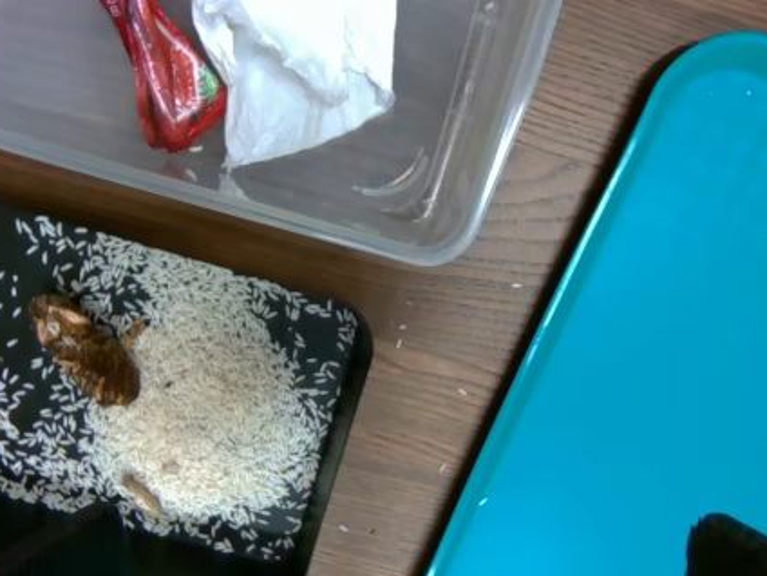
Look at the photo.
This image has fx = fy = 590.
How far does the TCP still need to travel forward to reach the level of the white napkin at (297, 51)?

Roughly 22.0 cm

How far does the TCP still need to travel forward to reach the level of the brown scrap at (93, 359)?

Roughly 19.5 cm

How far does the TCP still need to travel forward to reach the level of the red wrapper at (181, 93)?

Roughly 22.6 cm

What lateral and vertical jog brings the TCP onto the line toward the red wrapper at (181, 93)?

10.8 cm to the left and 5.0 cm up

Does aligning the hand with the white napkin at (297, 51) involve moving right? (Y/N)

N

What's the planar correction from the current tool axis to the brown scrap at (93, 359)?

16.5 cm to the left and 7.6 cm down

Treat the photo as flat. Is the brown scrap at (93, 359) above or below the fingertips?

Above

